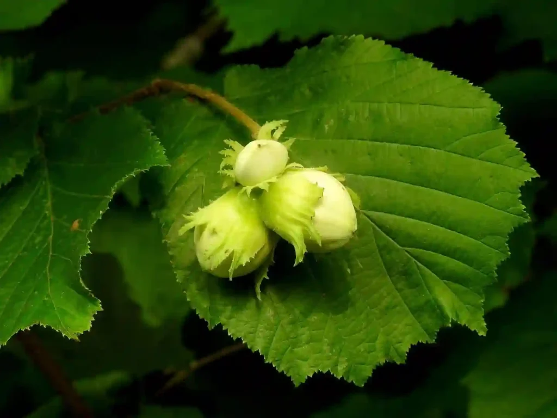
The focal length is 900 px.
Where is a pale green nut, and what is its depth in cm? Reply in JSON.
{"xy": [309, 210], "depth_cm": 18.9}
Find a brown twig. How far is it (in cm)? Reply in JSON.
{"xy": [183, 88], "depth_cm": 23.4}
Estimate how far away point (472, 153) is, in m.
0.21
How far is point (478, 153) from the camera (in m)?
0.21
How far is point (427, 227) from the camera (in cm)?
21.5
